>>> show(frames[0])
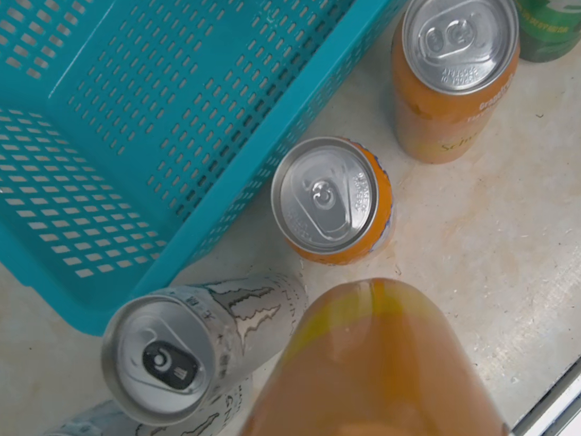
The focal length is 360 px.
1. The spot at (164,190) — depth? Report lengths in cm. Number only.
32.8
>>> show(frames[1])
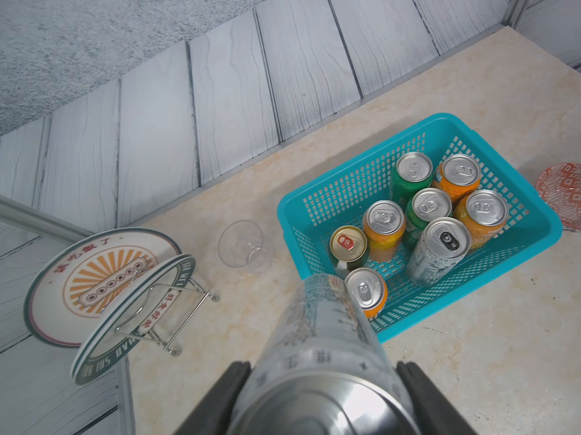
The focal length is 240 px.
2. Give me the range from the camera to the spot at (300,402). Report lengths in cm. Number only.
6.3
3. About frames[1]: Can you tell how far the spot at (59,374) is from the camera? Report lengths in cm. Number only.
45.5
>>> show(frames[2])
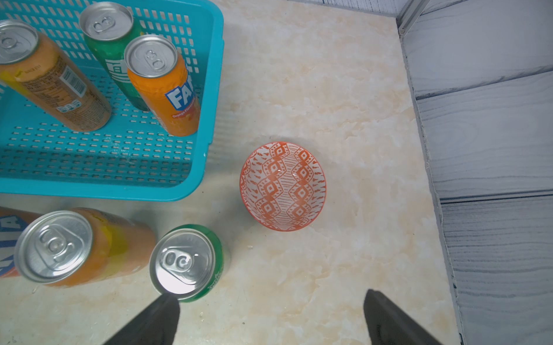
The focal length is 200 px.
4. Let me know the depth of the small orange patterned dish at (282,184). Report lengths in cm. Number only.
30.3
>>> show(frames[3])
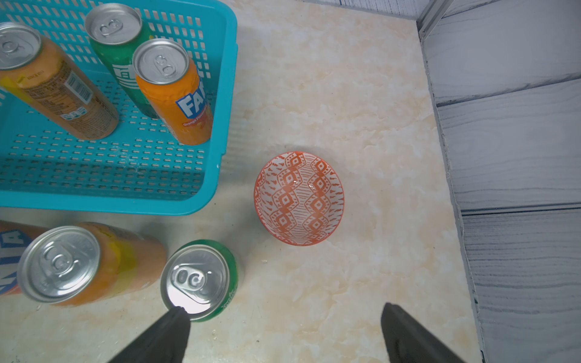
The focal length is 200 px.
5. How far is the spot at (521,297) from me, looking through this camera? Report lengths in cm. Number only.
29.9
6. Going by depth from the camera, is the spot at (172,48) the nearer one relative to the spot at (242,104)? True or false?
True.
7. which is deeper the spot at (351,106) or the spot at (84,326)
spot at (351,106)
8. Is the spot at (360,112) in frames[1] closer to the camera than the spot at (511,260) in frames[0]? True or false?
False.
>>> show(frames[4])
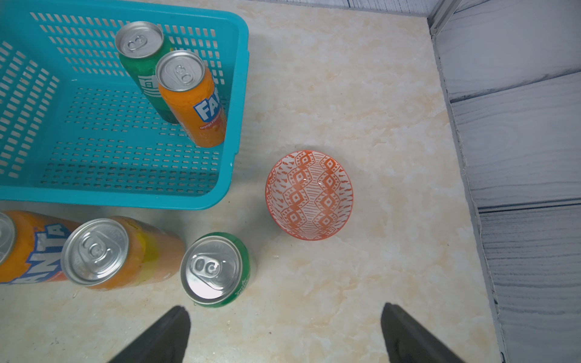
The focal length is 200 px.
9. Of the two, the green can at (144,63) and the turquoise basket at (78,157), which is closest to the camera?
green can
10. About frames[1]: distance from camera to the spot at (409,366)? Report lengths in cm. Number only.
8.1
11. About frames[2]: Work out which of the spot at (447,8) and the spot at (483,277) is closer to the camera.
spot at (483,277)
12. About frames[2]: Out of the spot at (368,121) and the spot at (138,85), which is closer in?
spot at (138,85)
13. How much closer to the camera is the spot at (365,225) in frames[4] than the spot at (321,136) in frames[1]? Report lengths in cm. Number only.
26.8
